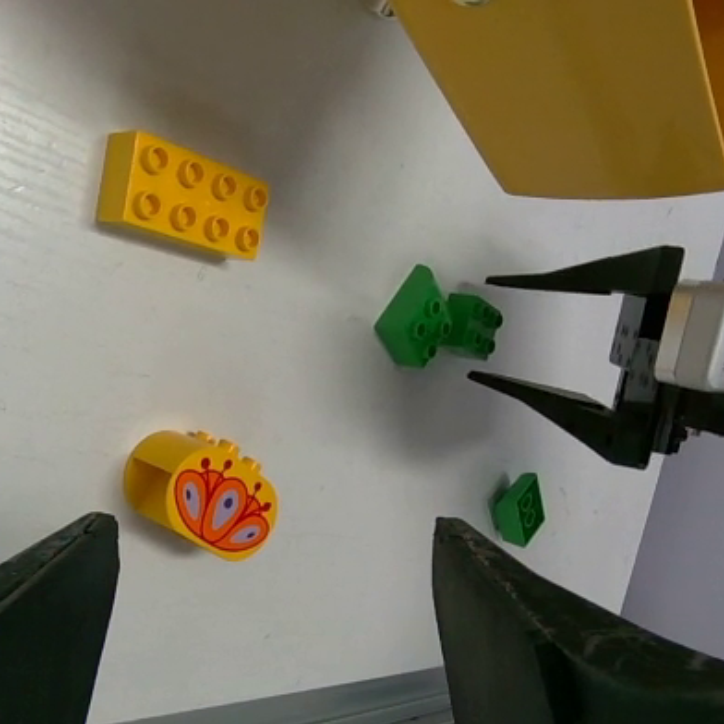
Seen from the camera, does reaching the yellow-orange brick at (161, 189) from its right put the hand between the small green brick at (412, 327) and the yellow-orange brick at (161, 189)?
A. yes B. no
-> A
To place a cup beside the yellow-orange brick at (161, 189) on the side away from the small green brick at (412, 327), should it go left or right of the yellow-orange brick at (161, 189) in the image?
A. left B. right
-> A
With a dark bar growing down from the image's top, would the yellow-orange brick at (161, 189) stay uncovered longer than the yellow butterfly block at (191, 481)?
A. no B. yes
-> A
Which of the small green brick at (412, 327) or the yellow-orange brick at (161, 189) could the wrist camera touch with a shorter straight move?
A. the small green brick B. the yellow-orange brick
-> B
